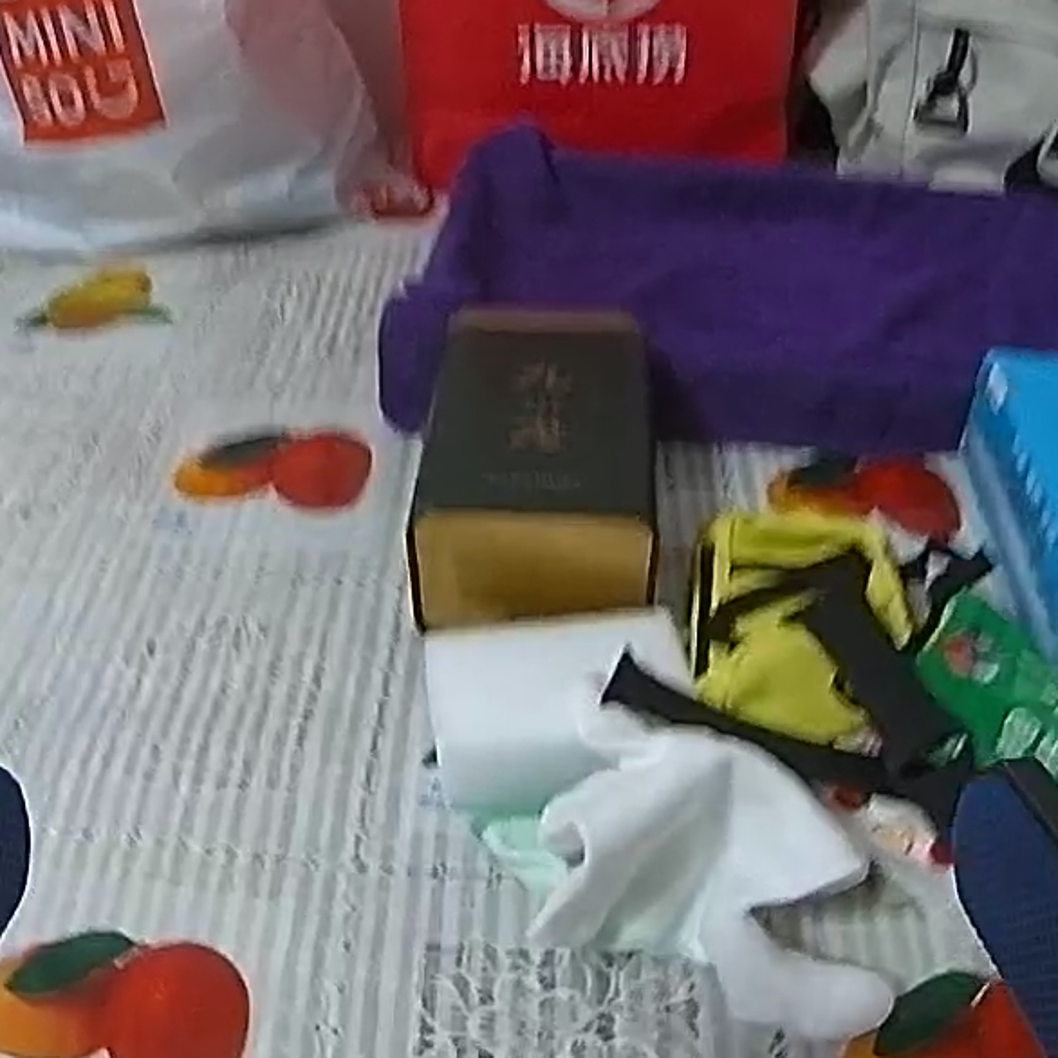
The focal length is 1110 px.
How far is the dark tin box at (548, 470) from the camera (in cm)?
36.4
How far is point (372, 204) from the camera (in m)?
0.636
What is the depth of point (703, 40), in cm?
59.4
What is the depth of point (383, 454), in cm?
46.4
